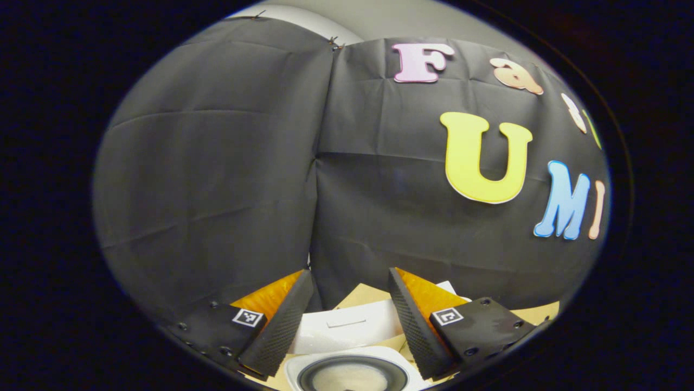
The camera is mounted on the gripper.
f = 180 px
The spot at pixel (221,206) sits 47.2cm from the camera.
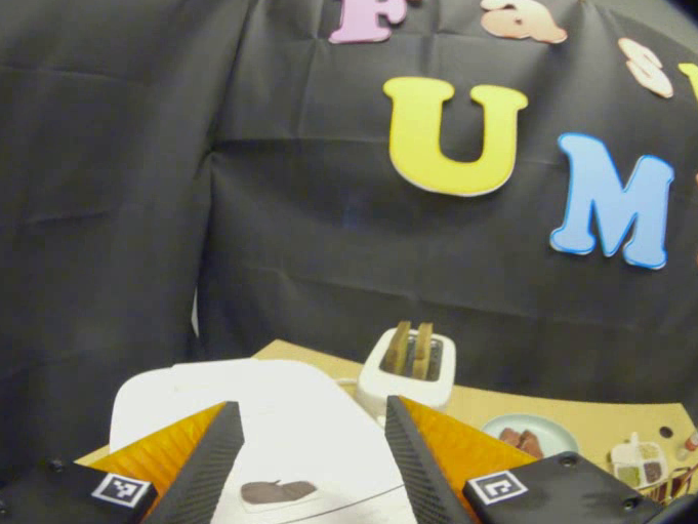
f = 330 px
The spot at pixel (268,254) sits 93.2cm from the camera.
